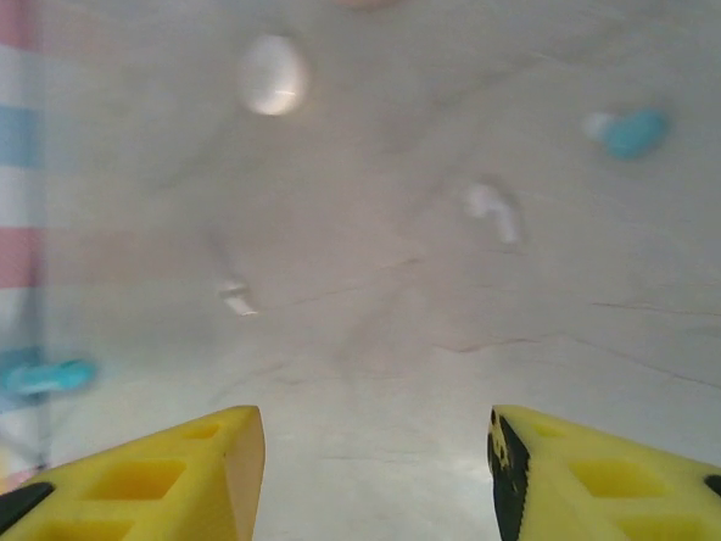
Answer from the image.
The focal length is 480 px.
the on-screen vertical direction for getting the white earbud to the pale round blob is up
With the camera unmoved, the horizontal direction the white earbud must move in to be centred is left.
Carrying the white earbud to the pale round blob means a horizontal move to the left in the frame.
